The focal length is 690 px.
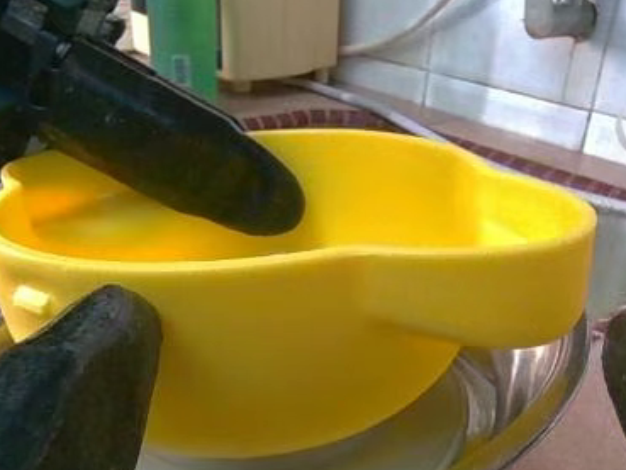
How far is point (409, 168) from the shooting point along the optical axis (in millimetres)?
189

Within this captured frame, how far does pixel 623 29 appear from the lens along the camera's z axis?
22.13 inches

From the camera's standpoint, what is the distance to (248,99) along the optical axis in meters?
0.717

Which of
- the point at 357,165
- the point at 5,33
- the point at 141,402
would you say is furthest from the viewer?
the point at 357,165

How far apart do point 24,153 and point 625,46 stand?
52.6 cm

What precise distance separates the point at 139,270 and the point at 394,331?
0.043 metres

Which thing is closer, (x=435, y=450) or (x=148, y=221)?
(x=435, y=450)

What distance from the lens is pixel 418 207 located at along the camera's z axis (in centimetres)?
18.9

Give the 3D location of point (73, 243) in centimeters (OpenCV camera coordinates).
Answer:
(-6.0, 0.2, 17.3)

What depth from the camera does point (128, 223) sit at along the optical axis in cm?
18.6

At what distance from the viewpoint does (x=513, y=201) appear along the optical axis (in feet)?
0.524

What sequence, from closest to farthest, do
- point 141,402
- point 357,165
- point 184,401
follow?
point 141,402 < point 184,401 < point 357,165

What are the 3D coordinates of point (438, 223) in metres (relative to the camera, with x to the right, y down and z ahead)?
(0.034, -0.003, 0.184)

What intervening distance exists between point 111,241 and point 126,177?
0.057ft

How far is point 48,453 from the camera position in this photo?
61 mm

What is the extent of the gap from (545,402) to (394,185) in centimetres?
8.1

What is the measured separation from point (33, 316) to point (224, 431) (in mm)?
37

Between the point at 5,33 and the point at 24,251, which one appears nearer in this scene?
the point at 24,251

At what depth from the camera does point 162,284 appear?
0.101 metres

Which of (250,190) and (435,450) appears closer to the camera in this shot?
(435,450)

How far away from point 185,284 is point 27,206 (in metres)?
0.079

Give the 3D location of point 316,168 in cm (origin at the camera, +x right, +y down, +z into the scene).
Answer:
(0.1, -1.9, 19.9)

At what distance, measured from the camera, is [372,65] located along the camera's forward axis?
0.786 metres
